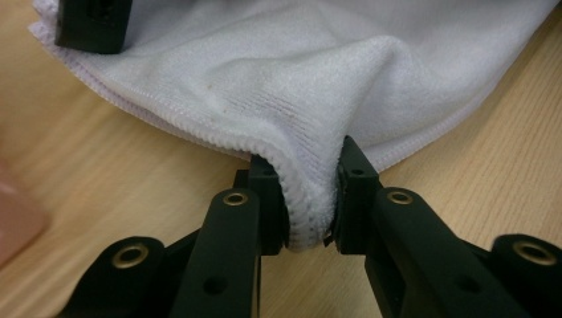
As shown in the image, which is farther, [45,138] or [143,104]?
[45,138]

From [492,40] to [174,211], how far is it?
0.173 metres

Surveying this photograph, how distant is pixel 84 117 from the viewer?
0.155 meters

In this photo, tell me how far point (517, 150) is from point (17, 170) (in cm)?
24.7

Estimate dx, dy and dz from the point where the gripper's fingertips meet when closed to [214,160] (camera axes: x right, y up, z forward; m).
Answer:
(-0.043, 0.005, 0.029)

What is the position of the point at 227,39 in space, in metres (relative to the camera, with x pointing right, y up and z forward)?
(-0.022, 0.050, 0.120)

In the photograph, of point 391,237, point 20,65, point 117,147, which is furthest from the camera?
point 20,65

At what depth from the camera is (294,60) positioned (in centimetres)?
10.4

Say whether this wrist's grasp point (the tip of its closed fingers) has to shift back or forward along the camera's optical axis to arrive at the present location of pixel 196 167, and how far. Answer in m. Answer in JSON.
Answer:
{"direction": "forward", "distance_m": 0.027}

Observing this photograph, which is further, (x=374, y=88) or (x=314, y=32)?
(x=314, y=32)

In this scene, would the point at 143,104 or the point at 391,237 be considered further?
the point at 143,104

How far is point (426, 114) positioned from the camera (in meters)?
0.117

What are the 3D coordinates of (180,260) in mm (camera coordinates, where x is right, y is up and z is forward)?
(-23, -24, 67)

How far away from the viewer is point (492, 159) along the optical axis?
0.455 feet

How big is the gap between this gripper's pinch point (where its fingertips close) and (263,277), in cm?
4.5

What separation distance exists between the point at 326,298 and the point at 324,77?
83 mm

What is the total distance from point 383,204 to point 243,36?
3.61 inches

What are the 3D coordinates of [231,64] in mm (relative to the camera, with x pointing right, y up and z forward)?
(-18, 35, 107)

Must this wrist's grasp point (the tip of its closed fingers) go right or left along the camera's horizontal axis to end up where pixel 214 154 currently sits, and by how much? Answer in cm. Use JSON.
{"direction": "left", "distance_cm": 4.3}

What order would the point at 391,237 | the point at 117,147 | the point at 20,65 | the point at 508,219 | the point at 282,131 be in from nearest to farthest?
the point at 391,237, the point at 282,131, the point at 508,219, the point at 117,147, the point at 20,65

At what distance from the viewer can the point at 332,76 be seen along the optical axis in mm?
97

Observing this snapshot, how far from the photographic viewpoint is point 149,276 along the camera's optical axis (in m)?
0.054

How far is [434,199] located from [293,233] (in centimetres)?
8.0

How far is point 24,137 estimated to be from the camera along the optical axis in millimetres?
149

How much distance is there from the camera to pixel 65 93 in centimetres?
16.3

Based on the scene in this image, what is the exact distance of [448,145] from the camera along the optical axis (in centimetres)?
14.3
